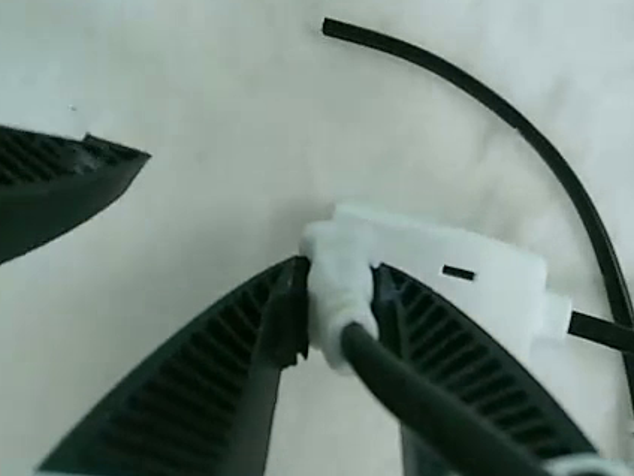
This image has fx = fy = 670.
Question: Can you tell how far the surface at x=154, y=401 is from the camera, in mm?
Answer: 96 millimetres

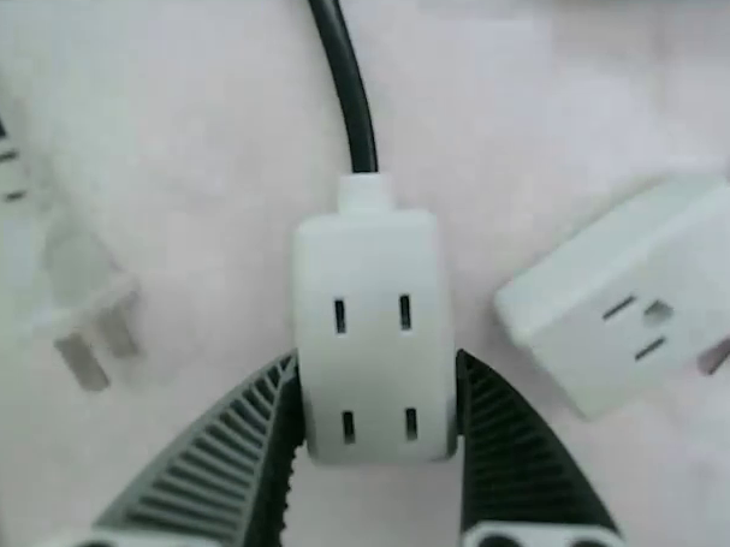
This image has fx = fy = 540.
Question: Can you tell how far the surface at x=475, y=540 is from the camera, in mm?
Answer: 71 millimetres

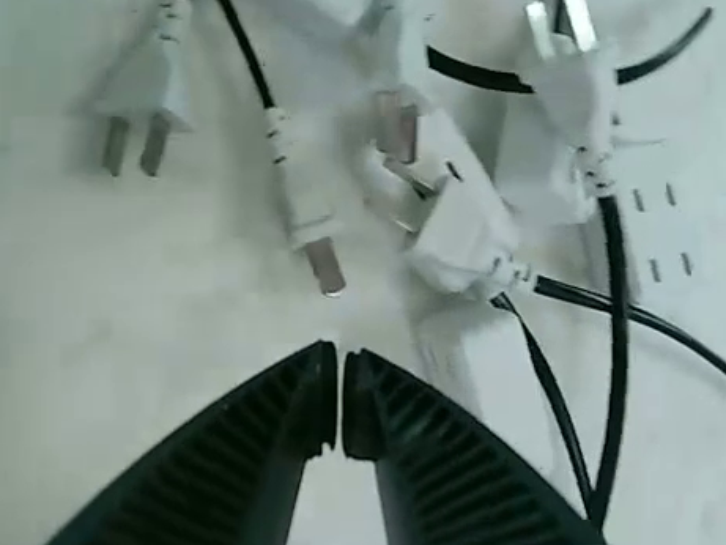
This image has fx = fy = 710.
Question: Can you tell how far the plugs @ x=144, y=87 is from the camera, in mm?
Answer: 189 millimetres

